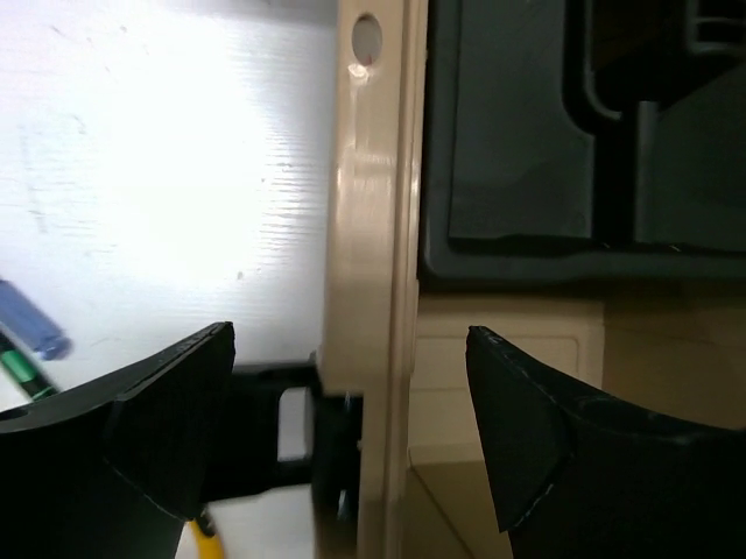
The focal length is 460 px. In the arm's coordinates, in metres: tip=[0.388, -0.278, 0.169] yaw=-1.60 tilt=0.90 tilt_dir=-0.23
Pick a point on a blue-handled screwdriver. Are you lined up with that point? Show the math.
Blue-handled screwdriver: pixel (34, 323)
Spot straight below the gripper: (347, 335)
Offset right in the image: about -0.153 m
Offset up in the image: about -0.007 m (measured in the arm's xy plane; from this camera angle, the point appears above the landing spot)
Image right, in the arm's axes = (cos(yaw), sin(yaw)) = (cos(-1.60), sin(-1.60)) = (-0.029, -1.000)
Image up, in the arm's axes = (-sin(yaw), cos(yaw)) = (1.000, -0.029)
Move = offset right * image right + offset up * image up = -0.153 * (-0.029, -1.000) + (-0.007) * (1.000, -0.029) = (-0.003, 0.153) m
Goal = tip + move = (0.388, -0.278) + (-0.003, 0.153) = (0.385, -0.125) m
Distance to move = sqrt((-0.003)^2 + 0.153^2) = 0.153 m
Lined up (within 0.02 m)? 0.153 >= 0.02, so no
